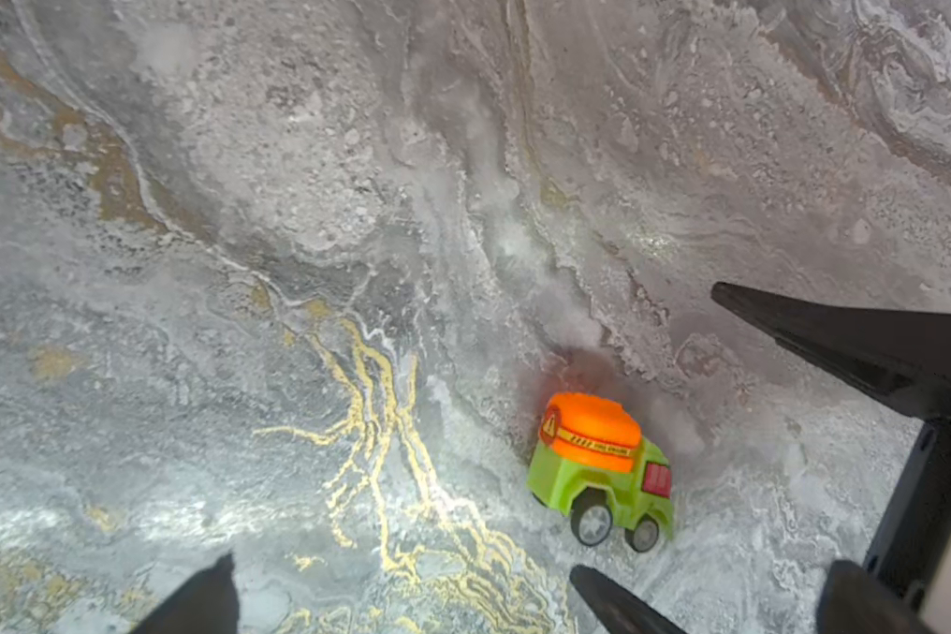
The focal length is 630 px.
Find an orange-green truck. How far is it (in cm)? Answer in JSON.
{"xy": [601, 475], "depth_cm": 19.4}
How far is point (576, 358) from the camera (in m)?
0.214
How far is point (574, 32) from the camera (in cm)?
19.9
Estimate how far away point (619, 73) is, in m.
0.208
